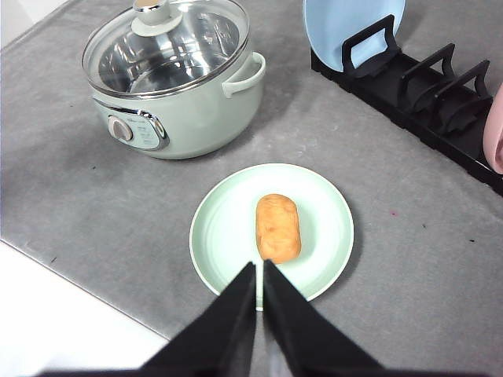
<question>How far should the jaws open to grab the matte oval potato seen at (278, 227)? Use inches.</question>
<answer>The matte oval potato seen at (278, 227): about 2 in.</answer>
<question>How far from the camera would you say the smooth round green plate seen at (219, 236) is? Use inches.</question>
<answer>The camera is 18 in from the smooth round green plate seen at (219, 236).</answer>
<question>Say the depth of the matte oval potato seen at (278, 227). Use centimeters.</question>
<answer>Around 40 cm.</answer>
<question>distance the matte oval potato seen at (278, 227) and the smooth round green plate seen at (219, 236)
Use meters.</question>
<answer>They're about 0.09 m apart.</answer>
